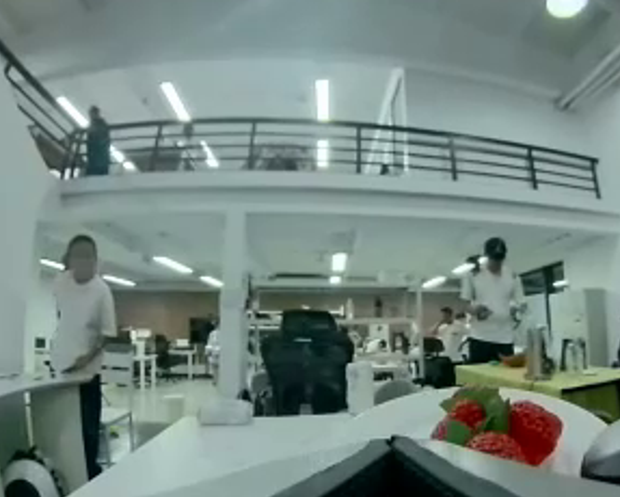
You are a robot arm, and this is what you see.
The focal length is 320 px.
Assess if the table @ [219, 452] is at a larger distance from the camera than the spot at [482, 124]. no
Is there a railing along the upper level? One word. Yes
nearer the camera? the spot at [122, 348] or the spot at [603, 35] the spot at [603, 35]
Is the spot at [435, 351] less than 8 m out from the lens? yes
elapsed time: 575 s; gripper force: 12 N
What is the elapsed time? The elapsed time is 575 s.
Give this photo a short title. Strawberries in a Two-Level Workspace
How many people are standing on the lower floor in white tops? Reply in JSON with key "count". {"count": 2}
